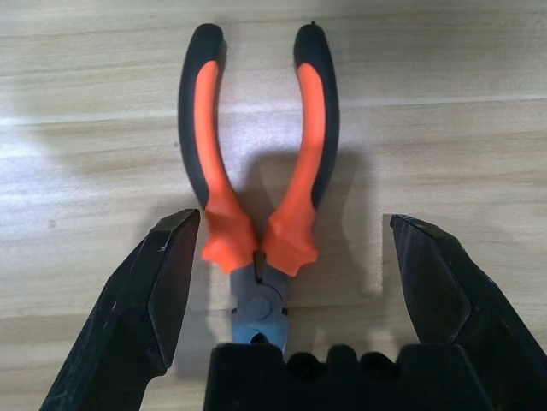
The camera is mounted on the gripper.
(1) How far would I have to move to get from the spot at (x=359, y=314) to the orange-and-black pliers at (x=293, y=216) in a straight line?
A: 50 mm
B: 26 mm
C: 13 mm
Solution: A
(2) Taking depth into account, what's the distance between the spot at (x=94, y=68) and the spot at (x=391, y=291)?
A: 152 mm
B: 696 mm
C: 326 mm
D: 1488 mm
Solution: A
(3) How far back from the lens is the spot at (x=94, y=68)?
A: 141 mm
B: 200 mm
Solution: A
(4) I need to know which is nearer the camera, the orange-and-black pliers at (x=293, y=216) or the spot at (x=132, y=324).
A: the orange-and-black pliers at (x=293, y=216)
B: the spot at (x=132, y=324)
Solution: B
(5) How much distance separates the camera from the spot at (x=26, y=233)?
A: 143 mm
B: 309 mm
C: 1444 mm
D: 668 mm
Solution: A
(6) I'd like the distance from the camera to the spot at (x=391, y=291).
A: 212 mm
B: 135 mm
Solution: B
(7) Report the point-to-point distance between the spot at (x=482, y=14) and the spot at (x=220, y=233).
A: 133 mm
B: 262 mm
C: 67 mm
Solution: A
